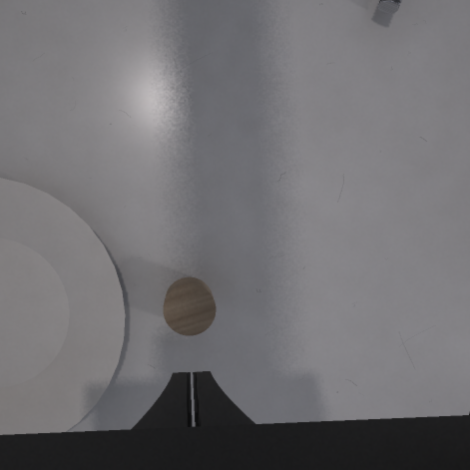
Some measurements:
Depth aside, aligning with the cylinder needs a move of 0.0 inches left and 0.2 inches up.
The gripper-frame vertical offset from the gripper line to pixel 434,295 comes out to 0.2 inches up.
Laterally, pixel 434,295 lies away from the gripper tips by 6.1 inches right.
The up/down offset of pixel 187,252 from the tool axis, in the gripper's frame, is 1.3 inches up.
